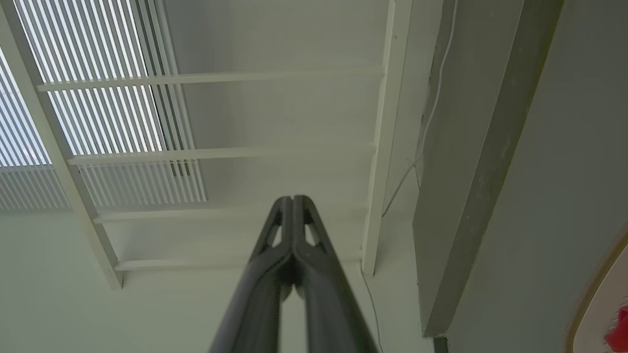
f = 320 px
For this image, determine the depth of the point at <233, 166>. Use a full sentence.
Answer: The picture puts the point at <233, 166> at a depth of 109.5 cm.
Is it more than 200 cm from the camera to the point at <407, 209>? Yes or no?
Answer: no
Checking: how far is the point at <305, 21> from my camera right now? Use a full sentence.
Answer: The camera sees the point at <305, 21> at a depth of 90.7 cm.
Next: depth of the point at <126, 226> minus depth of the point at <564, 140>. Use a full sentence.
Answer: Along the optical axis, the point at <126, 226> is offset behind the point at <564, 140> by 50.8 cm.
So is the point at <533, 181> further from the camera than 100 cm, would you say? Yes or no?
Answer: no
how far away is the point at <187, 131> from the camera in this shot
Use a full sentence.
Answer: The z-distance from the camera to the point at <187, 131> is 90.5 cm.
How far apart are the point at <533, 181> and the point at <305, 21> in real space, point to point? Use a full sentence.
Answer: The distance separating the point at <533, 181> and the point at <305, 21> is roughly 69.1 cm.
